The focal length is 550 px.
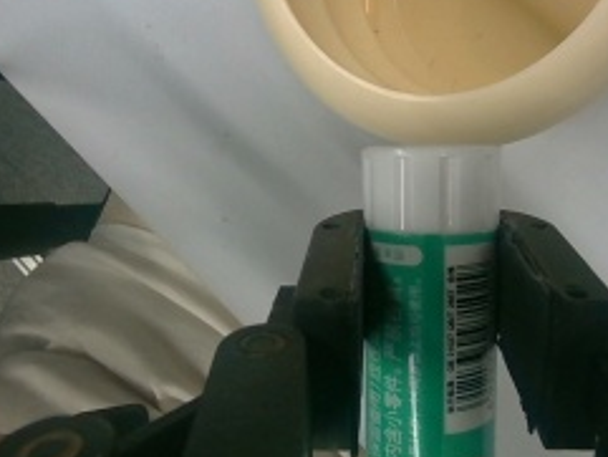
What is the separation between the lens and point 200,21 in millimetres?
248

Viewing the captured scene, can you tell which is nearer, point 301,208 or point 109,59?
point 301,208

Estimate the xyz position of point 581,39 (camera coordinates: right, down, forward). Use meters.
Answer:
(0.053, -0.037, 0.099)

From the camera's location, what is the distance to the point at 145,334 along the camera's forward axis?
33.5cm

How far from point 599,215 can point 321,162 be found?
0.374 ft

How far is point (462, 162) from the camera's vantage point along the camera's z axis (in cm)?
8.5

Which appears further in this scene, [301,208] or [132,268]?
[132,268]

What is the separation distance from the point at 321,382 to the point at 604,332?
39 millimetres

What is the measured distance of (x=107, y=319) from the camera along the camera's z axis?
1.138ft

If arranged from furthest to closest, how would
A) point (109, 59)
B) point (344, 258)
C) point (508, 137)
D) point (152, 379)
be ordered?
point (152, 379) → point (109, 59) → point (508, 137) → point (344, 258)

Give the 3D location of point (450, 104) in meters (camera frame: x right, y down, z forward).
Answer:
(0.032, -0.027, 0.116)

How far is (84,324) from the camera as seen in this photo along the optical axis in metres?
0.355

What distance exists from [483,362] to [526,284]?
1.7cm

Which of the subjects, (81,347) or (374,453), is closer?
(374,453)

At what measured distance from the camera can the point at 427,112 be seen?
0.119m

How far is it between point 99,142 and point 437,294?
0.248 metres

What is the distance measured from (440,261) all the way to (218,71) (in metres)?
0.190

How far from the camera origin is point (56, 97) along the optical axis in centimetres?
30.0

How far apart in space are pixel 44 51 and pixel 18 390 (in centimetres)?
20.3

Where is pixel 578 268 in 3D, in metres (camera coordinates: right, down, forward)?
(0.041, 0.006, 0.077)

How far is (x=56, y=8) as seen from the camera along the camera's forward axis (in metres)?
0.284

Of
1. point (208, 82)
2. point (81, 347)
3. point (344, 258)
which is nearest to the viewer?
point (344, 258)

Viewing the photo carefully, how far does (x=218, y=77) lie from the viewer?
0.251 metres
